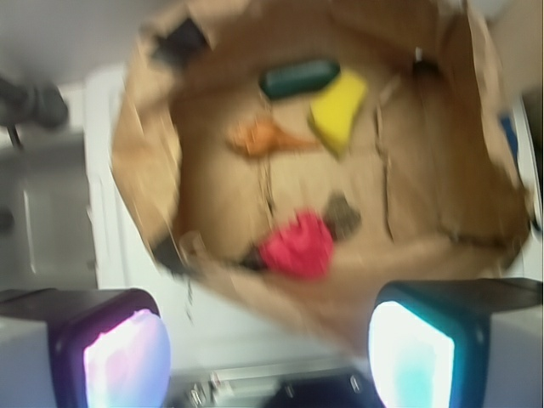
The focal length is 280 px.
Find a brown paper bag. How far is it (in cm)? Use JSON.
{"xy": [427, 173], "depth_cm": 25.4}
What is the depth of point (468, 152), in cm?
22.7
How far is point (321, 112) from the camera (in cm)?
23.0
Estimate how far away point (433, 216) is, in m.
0.25
